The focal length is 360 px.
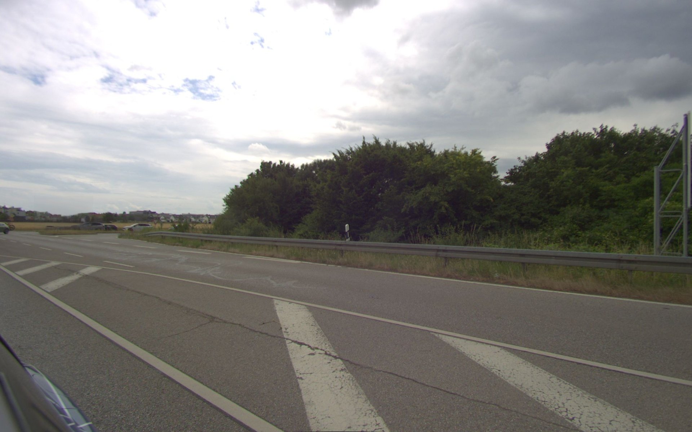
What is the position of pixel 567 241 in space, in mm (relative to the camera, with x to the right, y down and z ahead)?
(9449, 1086, 14985)

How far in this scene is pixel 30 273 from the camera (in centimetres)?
1086

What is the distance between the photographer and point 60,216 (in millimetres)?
42362

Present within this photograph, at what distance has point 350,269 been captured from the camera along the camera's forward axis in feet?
35.4

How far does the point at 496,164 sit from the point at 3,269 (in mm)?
21142

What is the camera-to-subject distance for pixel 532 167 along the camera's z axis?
1871 cm

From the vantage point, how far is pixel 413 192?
63.1 ft

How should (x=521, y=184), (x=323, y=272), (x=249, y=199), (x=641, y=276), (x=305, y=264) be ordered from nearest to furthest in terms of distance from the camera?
1. (x=641, y=276)
2. (x=323, y=272)
3. (x=305, y=264)
4. (x=521, y=184)
5. (x=249, y=199)

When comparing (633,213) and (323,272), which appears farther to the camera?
(633,213)

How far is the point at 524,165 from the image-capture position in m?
20.5

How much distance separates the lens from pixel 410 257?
12.8 meters

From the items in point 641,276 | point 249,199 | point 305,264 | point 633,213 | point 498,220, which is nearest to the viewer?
point 641,276

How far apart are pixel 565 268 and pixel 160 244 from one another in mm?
23825

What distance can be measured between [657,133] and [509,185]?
7.07 metres

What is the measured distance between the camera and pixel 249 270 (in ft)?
35.7

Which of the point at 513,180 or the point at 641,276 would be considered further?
the point at 513,180

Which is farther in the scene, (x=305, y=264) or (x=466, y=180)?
(x=466, y=180)

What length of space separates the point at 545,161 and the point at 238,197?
22.4 m

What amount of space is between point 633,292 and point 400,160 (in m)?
15.2

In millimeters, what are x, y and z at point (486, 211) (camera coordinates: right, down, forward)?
(7983, -192, 19680)

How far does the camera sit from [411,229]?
19297mm

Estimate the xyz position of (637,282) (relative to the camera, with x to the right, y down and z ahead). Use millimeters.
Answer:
(5783, 1279, 7019)

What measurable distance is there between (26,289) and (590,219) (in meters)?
18.8
